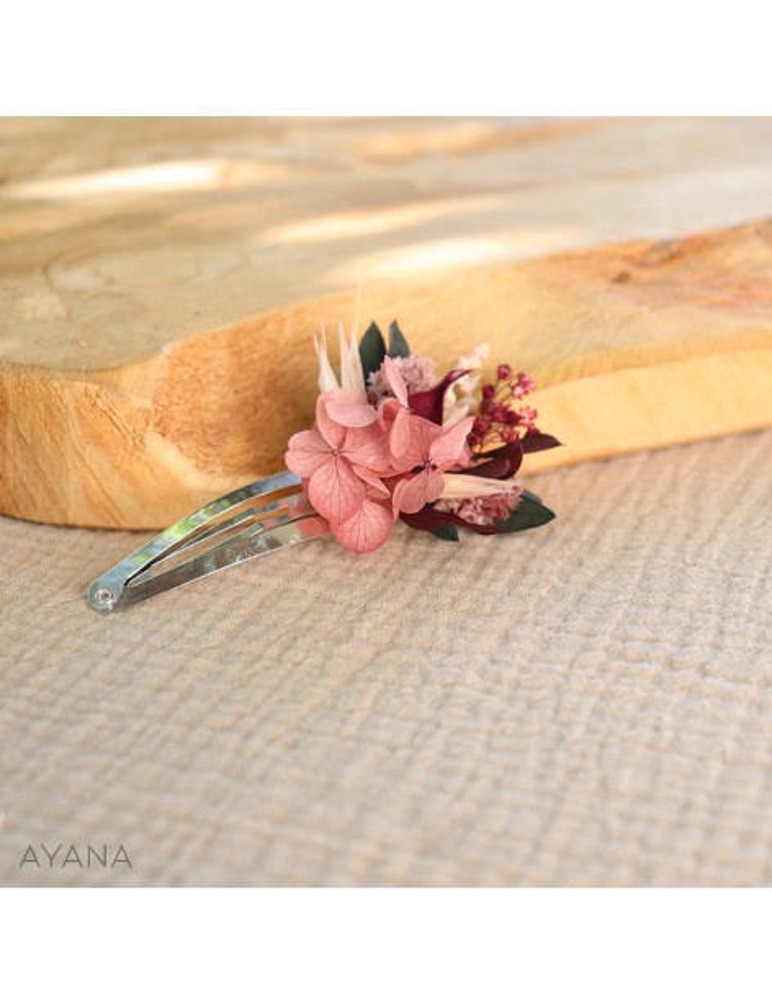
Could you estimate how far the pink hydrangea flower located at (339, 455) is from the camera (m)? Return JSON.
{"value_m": 0.367}

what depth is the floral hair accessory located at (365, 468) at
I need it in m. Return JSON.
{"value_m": 0.367}

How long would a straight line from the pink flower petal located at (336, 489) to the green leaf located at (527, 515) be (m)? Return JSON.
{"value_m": 0.042}

